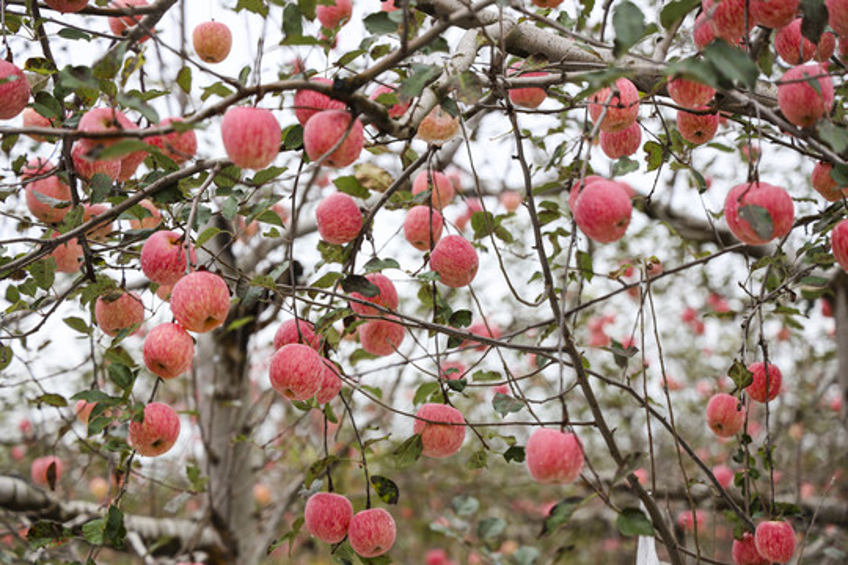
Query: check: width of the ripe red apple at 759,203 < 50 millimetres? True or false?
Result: false
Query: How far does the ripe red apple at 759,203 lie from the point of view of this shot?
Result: approximately 121.0 centimetres
